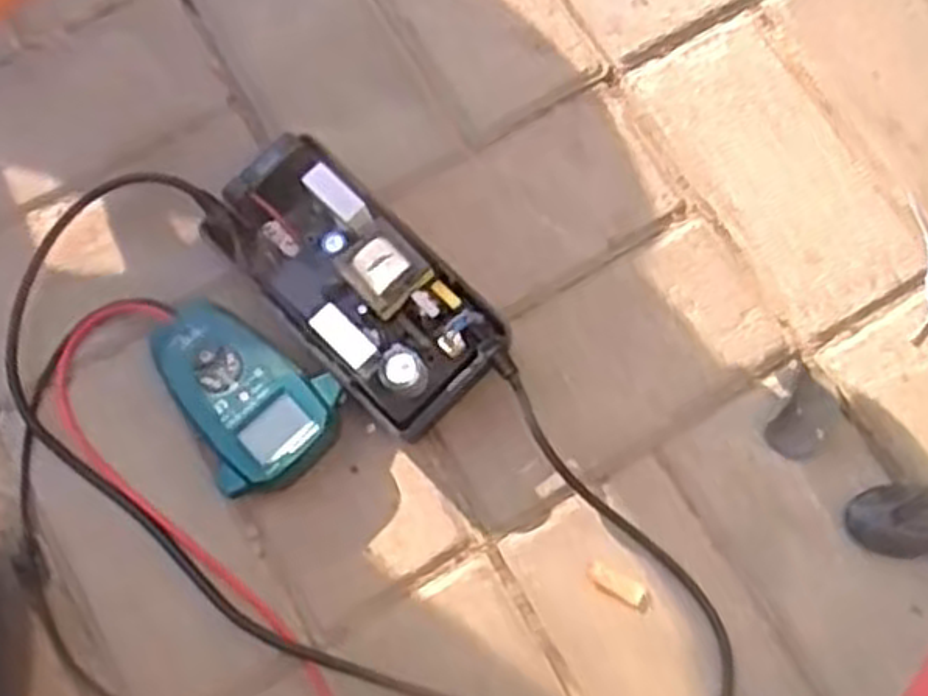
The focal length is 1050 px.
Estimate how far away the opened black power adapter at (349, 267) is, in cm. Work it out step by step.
Opposite edges: (243, 169), (467, 391)
Real size ~ 16.9 cm
Apparent size = sqrt((467 - 243)**2 + (391 - 169)**2) = 315 px
Depth = focal length * real size / apparent size = 1050 * 16.9 / 315 = 56.3 cm
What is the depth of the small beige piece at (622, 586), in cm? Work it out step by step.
Opposite edges: (587, 568), (649, 602)
Real size ~ 3.6 cm
Apparent size = sqrt((649 - 587)**2 + (602 - 568)**2) = 71 px
Depth = focal length * real size / apparent size = 1050 * 3.6 / 71 = 53.2 cm
